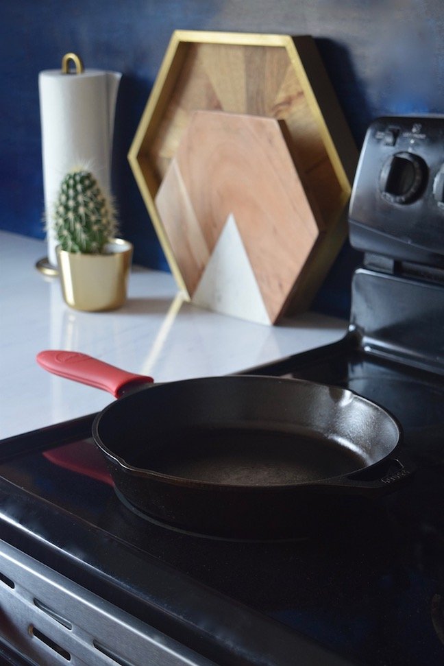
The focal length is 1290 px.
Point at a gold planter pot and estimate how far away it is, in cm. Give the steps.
Pixel: (96, 276)
Opposite edges: (62, 293), (131, 259)
Size in the image = √((131 − 62)² + (293 − 259)²) = 77 px
True size ≈ 10.3 cm
Depth = focal length × true size / size in the image = 1290 × 10.3 / 77 = 172.6 cm
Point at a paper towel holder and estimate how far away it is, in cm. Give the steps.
Pixel: (66, 68)
Opposite edges: (46, 274), (72, 54)
Size in the image = √((72 − 46)² + (274 − 54)²) = 222 px
True size ≈ 32.4 cm
Depth = focal length × true size / size in the image = 1290 × 32.4 / 222 = 188.3 cm
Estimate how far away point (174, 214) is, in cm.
178.4
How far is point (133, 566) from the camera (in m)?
1.076
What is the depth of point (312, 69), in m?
1.606
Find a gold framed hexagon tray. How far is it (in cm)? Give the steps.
Pixel: (251, 94)
Opposite edges: (208, 33), (309, 302)
Size in the image = √((309 − 208)² + (302 − 33)²) = 287 px
True size ≈ 37.4 cm
Depth = focal length × true size / size in the image = 1290 × 37.4 / 287 = 168.1 cm
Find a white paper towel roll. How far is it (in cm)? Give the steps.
Pixel: (75, 129)
Opposite edges: (52, 264), (86, 69)
Size in the image = √((86 − 52)² + (264 − 69)²) = 198 px
True size ≈ 28.6 cm
Depth = focal length × true size / size in the image = 1290 × 28.6 / 198 = 186.3 cm
